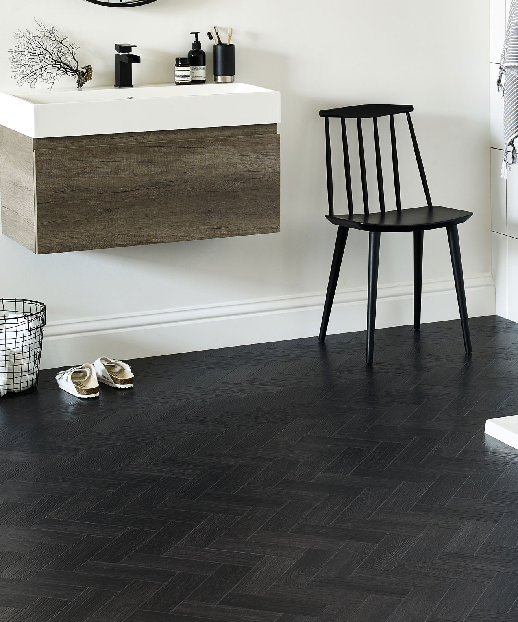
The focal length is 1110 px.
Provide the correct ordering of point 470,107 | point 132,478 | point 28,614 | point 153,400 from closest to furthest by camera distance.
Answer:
point 28,614, point 132,478, point 153,400, point 470,107

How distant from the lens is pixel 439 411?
12.5ft

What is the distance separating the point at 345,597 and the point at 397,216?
2.09 meters

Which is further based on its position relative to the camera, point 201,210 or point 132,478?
point 201,210

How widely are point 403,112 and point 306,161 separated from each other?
460 mm

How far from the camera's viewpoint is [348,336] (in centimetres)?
477

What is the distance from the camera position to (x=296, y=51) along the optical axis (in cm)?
454

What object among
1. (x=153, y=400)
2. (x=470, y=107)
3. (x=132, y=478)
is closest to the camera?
(x=132, y=478)

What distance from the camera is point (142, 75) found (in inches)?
171

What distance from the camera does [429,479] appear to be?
324 cm

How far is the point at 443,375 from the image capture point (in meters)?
4.20

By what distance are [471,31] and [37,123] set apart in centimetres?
205

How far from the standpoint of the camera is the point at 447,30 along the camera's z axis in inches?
186

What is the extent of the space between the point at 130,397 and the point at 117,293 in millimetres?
567

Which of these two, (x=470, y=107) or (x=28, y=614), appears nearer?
(x=28, y=614)

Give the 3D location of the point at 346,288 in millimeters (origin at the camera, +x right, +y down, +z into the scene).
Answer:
(383, -99, 4826)

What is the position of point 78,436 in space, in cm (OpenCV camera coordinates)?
(-59, 41, 368)

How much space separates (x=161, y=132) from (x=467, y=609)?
209 centimetres

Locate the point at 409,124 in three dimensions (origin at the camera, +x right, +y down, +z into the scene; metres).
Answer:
(0.64, -0.79, 4.63)

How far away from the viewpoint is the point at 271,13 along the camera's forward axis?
176 inches

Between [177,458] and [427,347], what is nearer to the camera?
[177,458]

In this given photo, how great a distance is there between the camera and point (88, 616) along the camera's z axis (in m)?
2.57

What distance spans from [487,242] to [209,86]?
1.53 m
